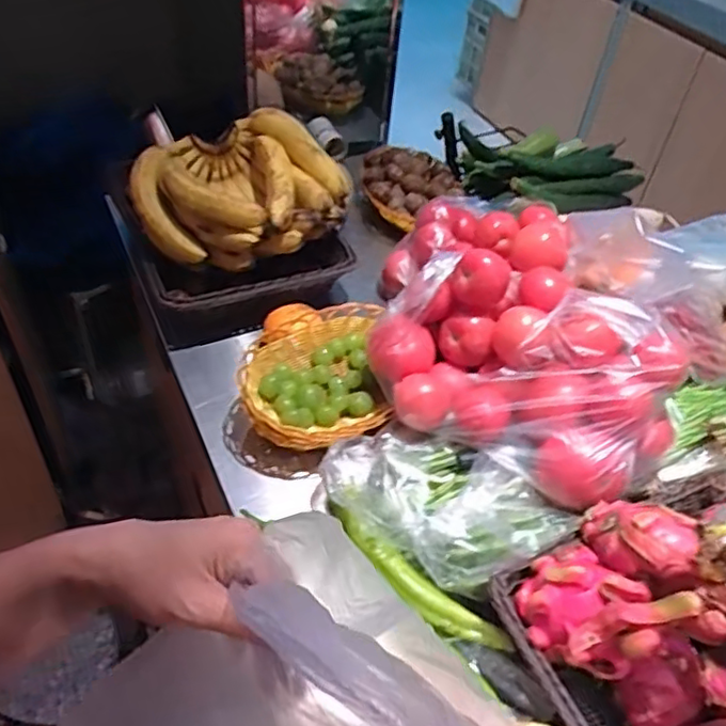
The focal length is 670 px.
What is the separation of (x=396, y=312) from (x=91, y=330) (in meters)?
1.07

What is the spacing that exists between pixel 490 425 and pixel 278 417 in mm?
240

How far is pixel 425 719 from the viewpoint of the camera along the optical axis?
0.26m

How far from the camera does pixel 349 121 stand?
1434mm

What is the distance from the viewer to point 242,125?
0.95 metres

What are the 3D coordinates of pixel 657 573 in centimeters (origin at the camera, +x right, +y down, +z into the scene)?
(25.4, 18.2, 57.9)

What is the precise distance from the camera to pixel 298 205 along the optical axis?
2.949ft

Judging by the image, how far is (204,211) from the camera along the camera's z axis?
0.87 meters

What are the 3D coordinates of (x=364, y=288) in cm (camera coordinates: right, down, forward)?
(0.3, -11.7, 105.7)

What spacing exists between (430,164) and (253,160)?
37.4 centimetres

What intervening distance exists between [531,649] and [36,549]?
421 mm

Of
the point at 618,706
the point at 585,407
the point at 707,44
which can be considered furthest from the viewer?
the point at 707,44

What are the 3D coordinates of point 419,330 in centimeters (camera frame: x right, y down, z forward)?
(6.5, -3.8, 77.8)

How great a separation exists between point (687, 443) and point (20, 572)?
2.202 ft

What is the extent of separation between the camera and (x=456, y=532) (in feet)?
2.12

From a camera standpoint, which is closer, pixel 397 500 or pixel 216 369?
pixel 397 500

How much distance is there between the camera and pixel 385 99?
1435 mm

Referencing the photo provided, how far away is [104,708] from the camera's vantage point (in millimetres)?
427

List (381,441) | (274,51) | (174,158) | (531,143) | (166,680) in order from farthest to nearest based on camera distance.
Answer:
(274,51) → (531,143) → (174,158) → (381,441) → (166,680)

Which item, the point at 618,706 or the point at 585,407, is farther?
the point at 585,407

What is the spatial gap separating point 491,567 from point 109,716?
1.201 feet

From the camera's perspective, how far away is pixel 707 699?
22.92 inches

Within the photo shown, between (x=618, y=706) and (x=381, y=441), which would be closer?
(x=618, y=706)
